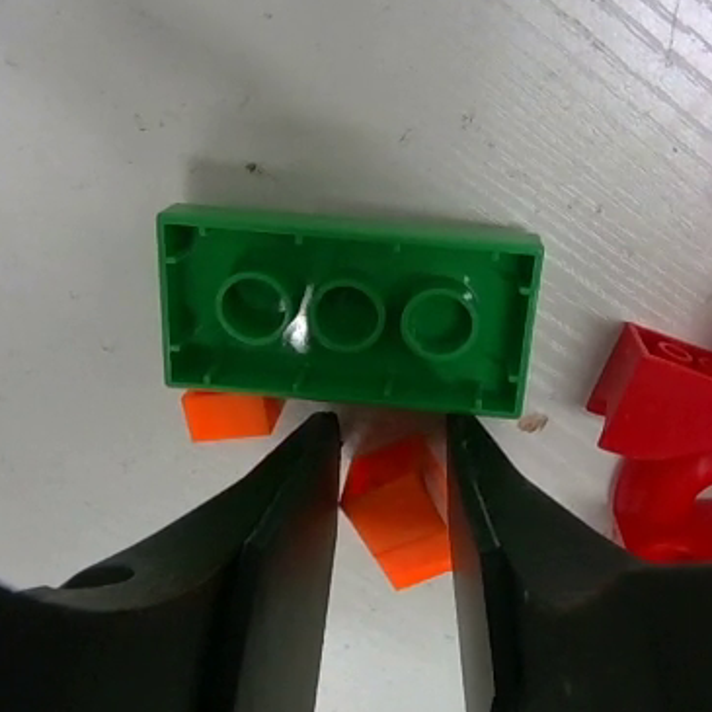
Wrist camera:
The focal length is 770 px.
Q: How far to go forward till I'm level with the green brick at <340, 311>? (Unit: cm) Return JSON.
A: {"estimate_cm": 0.7}
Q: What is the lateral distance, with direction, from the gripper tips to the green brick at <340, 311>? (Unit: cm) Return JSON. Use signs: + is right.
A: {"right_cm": -0.8}
